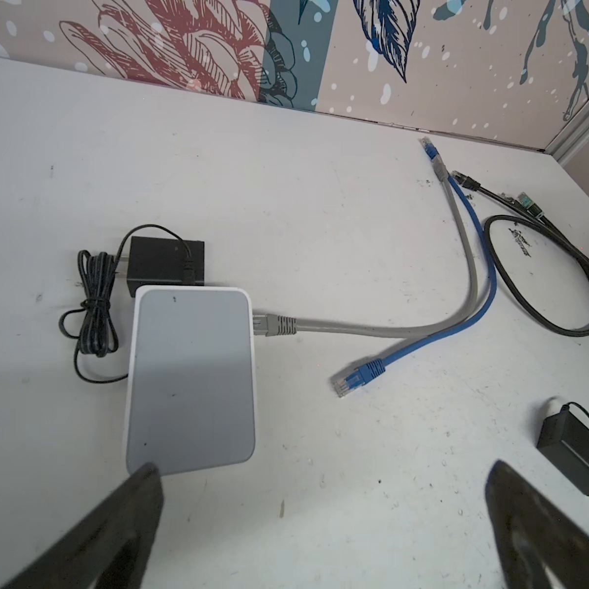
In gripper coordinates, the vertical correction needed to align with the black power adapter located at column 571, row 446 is 13 cm down.
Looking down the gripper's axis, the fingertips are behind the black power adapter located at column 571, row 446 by 11 cm.
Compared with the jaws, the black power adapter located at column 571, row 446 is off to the right.
